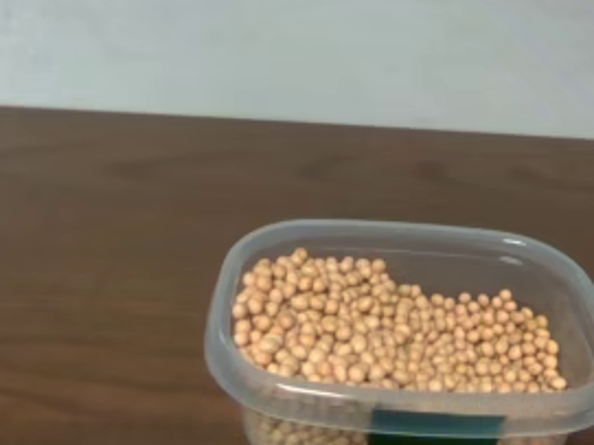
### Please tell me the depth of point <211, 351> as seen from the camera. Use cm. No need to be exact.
26 centimetres.

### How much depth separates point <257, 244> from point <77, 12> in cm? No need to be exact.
26 centimetres.

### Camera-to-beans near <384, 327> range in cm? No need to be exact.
30 centimetres.

